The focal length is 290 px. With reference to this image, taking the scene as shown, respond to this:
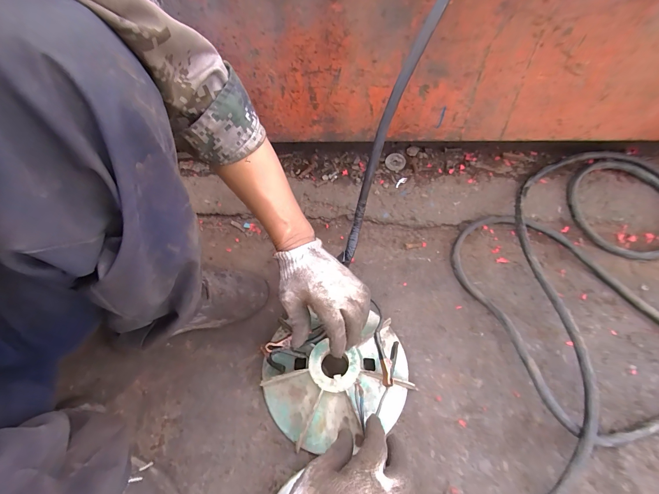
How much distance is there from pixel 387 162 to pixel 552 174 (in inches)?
13.22

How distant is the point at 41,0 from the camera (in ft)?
0.555

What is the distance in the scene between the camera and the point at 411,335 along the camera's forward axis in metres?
0.512

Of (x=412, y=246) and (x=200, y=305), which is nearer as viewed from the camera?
(x=200, y=305)

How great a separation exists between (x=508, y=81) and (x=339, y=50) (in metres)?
0.241

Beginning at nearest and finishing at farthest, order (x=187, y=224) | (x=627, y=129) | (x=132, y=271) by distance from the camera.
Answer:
(x=132, y=271)
(x=187, y=224)
(x=627, y=129)

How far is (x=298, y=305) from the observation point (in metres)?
0.392

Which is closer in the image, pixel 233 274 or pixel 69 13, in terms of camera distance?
pixel 69 13

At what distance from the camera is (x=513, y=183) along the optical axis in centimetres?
59.8

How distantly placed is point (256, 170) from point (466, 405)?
0.469 metres

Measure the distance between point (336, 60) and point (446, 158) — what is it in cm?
34.4

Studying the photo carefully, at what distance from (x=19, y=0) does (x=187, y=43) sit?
0.413 feet

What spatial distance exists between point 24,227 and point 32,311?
144 millimetres

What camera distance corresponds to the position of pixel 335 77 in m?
0.430

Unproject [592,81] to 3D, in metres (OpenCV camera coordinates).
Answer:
(0.365, -0.231, 0.406)

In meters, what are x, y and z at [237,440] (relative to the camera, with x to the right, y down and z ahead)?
(-0.138, 0.291, 0.439)

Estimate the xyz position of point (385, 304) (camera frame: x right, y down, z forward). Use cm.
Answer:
(10.4, 10.7, 54.1)

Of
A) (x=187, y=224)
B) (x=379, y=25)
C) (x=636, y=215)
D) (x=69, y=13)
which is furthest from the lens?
(x=636, y=215)

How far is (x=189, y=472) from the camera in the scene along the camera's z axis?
1.386ft

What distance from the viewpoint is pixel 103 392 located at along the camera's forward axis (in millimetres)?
473

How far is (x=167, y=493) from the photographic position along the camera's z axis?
1.285 feet

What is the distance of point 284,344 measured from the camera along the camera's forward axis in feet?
1.465

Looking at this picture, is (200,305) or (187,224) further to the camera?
(200,305)
